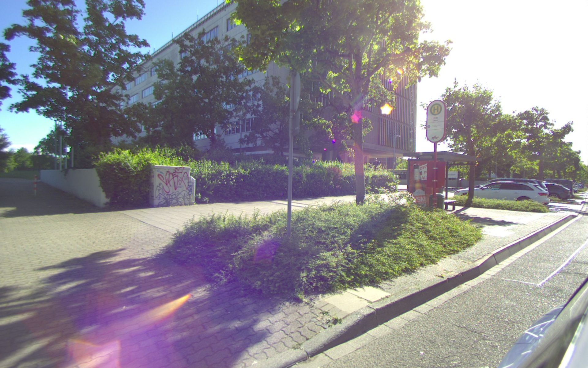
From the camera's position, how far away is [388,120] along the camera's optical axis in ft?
136

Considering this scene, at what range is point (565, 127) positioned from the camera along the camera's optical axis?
2277 cm

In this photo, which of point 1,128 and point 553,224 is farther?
point 1,128

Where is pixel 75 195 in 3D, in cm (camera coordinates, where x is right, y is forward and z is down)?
(-935, 1323, 64)

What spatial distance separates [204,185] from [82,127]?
30.0ft

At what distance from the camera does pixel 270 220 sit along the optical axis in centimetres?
585

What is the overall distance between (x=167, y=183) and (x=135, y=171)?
3.93 feet

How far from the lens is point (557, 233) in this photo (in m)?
9.11

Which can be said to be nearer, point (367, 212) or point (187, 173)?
point (367, 212)

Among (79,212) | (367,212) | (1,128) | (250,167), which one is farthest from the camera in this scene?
(1,128)

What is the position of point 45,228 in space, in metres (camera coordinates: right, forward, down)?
(-5.63, 7.01, 1.07)

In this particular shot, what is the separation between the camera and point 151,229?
285 inches

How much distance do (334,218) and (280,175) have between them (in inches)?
439

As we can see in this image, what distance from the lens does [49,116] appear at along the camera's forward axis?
15589 mm

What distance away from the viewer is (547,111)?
76.1ft

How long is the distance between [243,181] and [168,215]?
5.83 m

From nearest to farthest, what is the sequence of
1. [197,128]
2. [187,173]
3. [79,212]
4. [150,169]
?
[79,212]
[150,169]
[187,173]
[197,128]

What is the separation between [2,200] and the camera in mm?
11766

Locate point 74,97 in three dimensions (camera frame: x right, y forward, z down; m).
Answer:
(-9.89, 13.94, -3.67)

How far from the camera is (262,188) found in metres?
15.9

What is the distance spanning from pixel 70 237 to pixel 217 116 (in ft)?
49.3

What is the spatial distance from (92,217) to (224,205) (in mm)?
4515

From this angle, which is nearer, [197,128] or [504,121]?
[504,121]
